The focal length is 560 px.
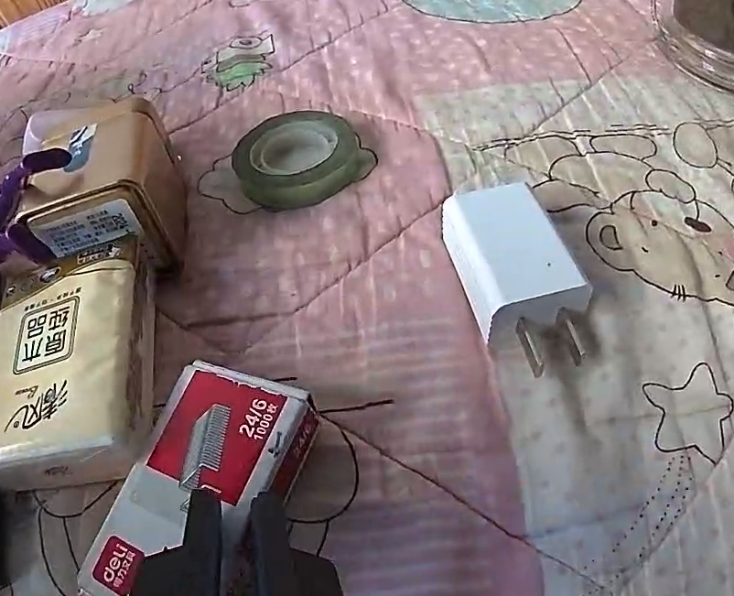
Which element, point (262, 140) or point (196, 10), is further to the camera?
point (196, 10)

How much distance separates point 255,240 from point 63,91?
204 millimetres

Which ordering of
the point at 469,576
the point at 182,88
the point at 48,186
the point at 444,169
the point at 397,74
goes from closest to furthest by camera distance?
1. the point at 469,576
2. the point at 48,186
3. the point at 444,169
4. the point at 397,74
5. the point at 182,88

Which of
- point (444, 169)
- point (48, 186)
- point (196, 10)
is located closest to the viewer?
point (48, 186)

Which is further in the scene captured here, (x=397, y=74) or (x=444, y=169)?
(x=397, y=74)

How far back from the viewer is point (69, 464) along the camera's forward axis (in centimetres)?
12.9

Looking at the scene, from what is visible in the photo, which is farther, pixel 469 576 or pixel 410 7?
pixel 410 7

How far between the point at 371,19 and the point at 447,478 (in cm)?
23.9

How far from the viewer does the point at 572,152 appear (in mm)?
198

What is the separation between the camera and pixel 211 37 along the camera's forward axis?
0.961 feet

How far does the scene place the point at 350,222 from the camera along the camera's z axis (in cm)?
19.0

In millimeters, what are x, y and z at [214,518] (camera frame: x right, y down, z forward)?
(-29, 43, 100)

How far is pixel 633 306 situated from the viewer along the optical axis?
157mm

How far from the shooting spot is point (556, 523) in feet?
0.407

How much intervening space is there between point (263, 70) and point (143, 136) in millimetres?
110

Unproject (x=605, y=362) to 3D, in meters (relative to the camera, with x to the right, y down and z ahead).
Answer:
(0.068, 0.016, 0.148)

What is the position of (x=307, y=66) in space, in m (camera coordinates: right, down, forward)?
(-0.024, -0.112, 0.256)

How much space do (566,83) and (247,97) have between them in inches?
5.67

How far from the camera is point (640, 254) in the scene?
16.8cm

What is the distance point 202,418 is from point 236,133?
0.142m

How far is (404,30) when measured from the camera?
266mm

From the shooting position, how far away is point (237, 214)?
19.9 centimetres

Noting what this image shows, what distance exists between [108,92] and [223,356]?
200 millimetres
